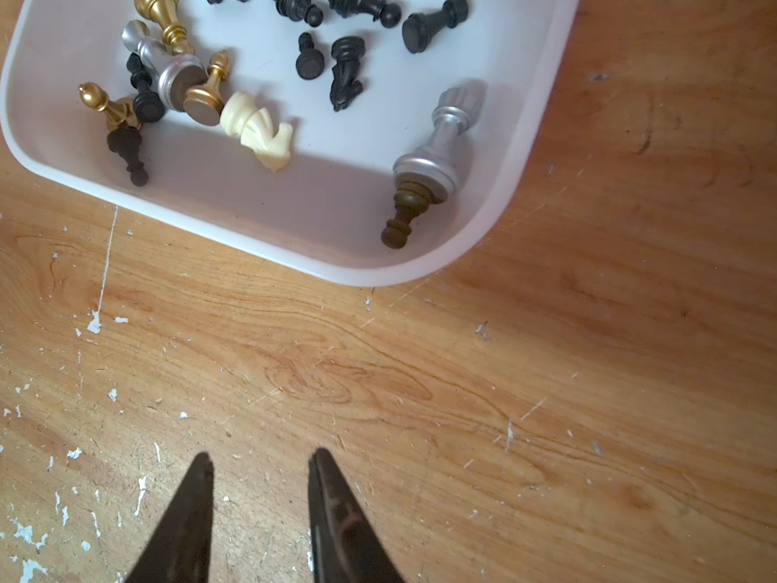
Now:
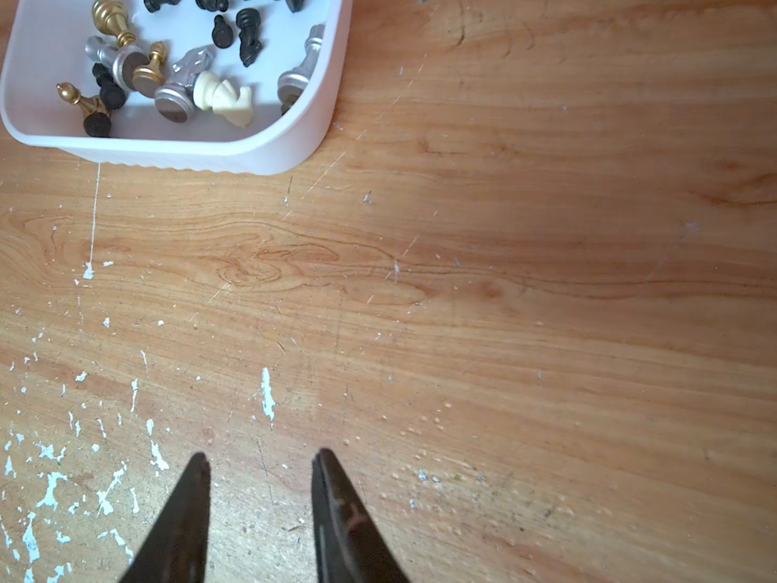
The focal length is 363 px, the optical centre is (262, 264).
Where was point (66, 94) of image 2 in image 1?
[90, 98]
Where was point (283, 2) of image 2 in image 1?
[397, 33]
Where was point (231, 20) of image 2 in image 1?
[324, 44]
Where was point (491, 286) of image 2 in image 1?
[639, 494]
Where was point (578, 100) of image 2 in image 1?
out of view
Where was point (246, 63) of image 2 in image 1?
[336, 108]
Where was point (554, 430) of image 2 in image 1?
out of view
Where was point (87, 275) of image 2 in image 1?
[93, 327]
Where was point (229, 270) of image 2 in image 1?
[280, 373]
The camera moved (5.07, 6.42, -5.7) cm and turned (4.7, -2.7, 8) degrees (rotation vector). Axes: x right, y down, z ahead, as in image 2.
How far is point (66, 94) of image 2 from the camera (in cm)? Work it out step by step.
In image 1: (90, 98)
Lens distortion: small, but non-square pixels can throw off triangulation
Depth by eye ≈ 28.1 cm
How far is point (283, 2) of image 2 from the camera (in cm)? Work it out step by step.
In image 1: (397, 33)
Lens distortion: small, but non-square pixels can throw off triangulation
Depth by eye ≈ 25.7 cm
